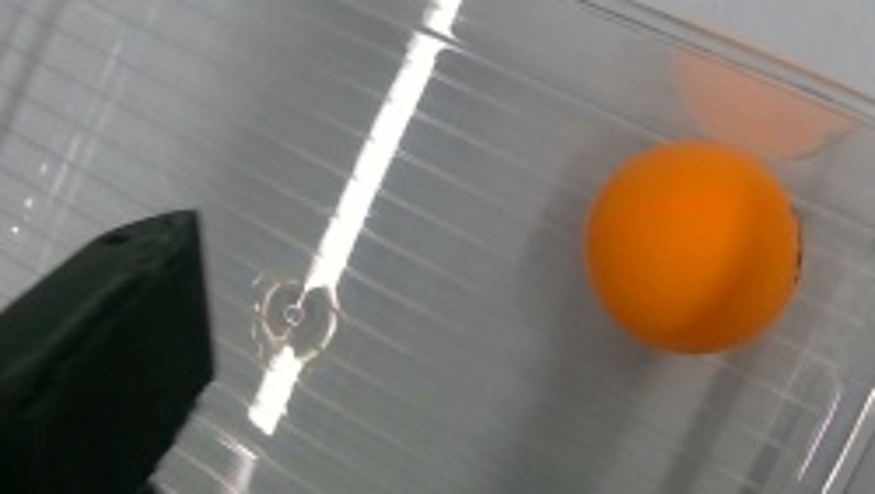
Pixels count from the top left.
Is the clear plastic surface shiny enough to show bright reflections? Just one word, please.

Yes

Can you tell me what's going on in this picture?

A plain orange ball rests in a clear plastic container with a ridged surface, while a dark gripper finger pokes in from the left.

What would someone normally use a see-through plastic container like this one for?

It is normally used for holding or storing things.

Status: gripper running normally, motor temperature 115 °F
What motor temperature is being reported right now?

115 °F

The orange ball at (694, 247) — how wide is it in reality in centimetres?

3.8 cm

